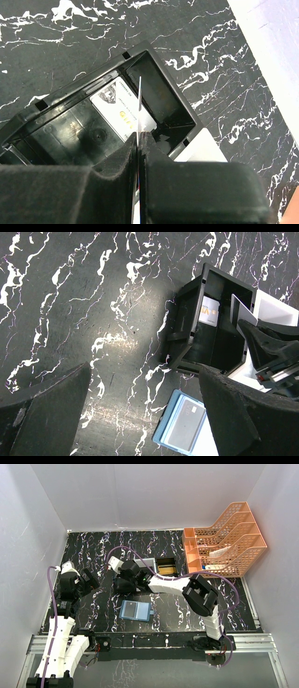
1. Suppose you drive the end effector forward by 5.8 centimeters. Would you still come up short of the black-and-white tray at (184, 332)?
yes
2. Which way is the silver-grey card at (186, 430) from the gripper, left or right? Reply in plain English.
To center on the silver-grey card at (186, 430), the arm must translate right.
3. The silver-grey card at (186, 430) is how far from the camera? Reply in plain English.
The depth of the silver-grey card at (186, 430) is 34.4 centimeters.
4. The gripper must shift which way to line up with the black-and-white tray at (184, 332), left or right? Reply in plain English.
Relative to my fingers, the black-and-white tray at (184, 332) is on my right.
